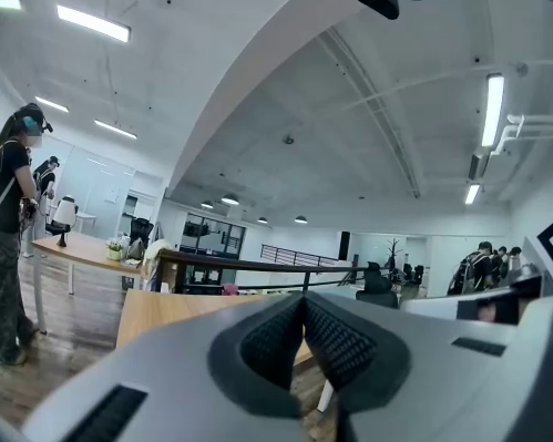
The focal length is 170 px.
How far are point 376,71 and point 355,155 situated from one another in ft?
7.31

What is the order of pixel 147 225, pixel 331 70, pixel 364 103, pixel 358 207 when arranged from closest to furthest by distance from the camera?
pixel 331 70 → pixel 364 103 → pixel 147 225 → pixel 358 207

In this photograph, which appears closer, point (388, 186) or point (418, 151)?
point (418, 151)

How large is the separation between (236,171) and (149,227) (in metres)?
3.06

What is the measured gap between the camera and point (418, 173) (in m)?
3.12

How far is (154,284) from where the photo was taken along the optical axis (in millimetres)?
1034

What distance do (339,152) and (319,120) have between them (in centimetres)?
106.4

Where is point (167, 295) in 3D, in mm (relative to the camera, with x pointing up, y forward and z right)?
(-473, 948, -693)

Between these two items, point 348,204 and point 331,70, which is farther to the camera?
point 348,204

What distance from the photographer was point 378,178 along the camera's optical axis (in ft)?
13.69

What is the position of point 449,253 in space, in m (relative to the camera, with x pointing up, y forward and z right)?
(-1.058, 3.345, 4.952)

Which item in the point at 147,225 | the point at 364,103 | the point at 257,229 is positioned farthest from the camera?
the point at 257,229

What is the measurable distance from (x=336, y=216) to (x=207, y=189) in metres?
5.14

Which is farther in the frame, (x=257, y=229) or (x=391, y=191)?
(x=257, y=229)

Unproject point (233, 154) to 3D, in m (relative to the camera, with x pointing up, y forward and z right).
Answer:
(1.854, 4.477, -1.250)

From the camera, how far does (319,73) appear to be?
5.932 feet

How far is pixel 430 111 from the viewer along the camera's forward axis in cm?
159.6

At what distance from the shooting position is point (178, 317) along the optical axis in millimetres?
741

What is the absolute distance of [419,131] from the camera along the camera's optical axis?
6.748 ft

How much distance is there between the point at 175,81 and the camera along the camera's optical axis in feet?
7.72

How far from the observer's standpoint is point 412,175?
322.6 centimetres

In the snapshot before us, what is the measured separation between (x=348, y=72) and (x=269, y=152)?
9.196ft

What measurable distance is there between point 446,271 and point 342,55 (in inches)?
227.71
